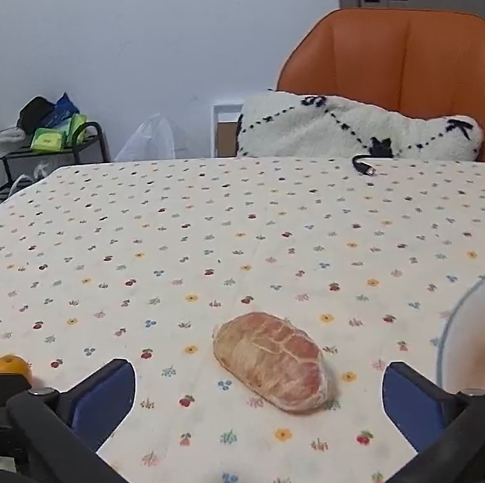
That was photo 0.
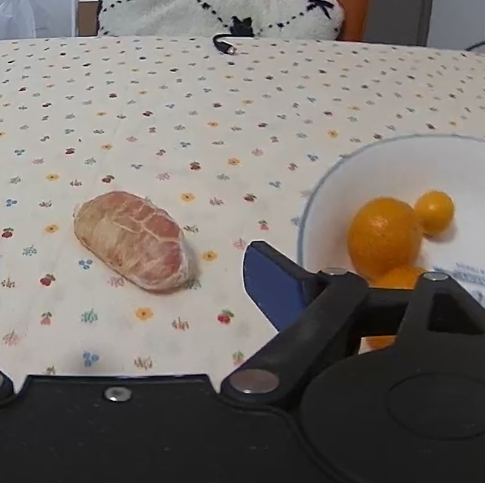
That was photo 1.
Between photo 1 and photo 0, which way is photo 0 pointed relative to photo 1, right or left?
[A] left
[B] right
[A] left
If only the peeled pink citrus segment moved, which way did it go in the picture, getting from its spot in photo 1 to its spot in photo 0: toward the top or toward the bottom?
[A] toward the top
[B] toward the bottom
[B] toward the bottom
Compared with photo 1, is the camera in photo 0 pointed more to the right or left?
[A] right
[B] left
[B] left
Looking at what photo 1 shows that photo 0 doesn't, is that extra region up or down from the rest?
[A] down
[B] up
[A] down
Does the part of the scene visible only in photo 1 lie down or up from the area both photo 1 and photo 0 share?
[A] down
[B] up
[A] down
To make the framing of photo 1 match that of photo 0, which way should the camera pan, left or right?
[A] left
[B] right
[A] left
